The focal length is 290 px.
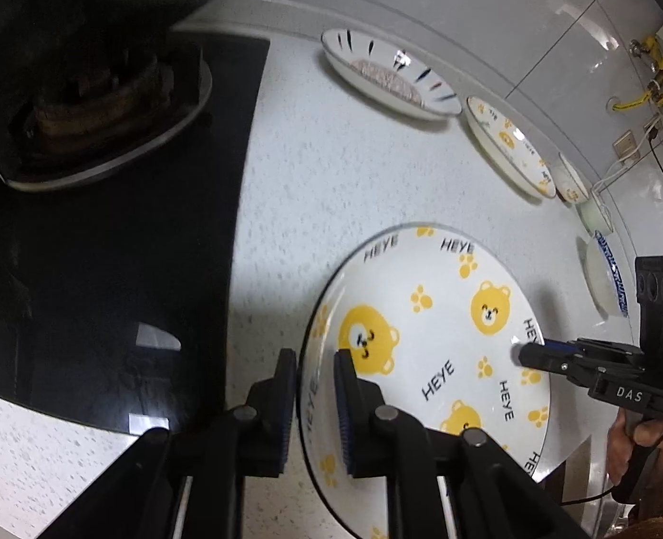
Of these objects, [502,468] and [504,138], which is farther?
[504,138]

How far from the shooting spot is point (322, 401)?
11.0 cm

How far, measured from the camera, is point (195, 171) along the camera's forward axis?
154 millimetres

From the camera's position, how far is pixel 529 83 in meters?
0.356

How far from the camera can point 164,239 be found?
0.131 meters

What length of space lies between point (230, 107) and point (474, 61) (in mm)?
405

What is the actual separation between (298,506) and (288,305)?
10.3cm

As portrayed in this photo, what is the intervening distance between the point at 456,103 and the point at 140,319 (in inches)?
15.32

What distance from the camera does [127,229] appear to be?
124mm

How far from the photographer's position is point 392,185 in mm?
220

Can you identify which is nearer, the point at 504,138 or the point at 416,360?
the point at 416,360

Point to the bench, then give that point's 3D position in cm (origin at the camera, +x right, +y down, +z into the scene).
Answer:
[367, 159], at (2.9, -8.8, 22.2)

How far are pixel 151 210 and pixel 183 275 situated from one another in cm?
4.3

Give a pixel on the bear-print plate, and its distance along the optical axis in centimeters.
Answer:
[433,354], 16.7 centimeters

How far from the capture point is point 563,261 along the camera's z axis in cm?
31.7

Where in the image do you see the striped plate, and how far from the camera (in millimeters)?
(391,78), 316 millimeters

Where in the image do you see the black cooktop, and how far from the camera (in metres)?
(95, 264), 0.111 metres

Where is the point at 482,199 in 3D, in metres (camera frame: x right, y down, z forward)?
(0.160, -0.074, 0.273)

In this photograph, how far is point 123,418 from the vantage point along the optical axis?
9.1 cm

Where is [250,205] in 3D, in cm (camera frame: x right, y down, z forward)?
(-4.7, -3.8, 16.4)

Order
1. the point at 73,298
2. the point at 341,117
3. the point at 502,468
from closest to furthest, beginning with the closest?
1. the point at 502,468
2. the point at 73,298
3. the point at 341,117
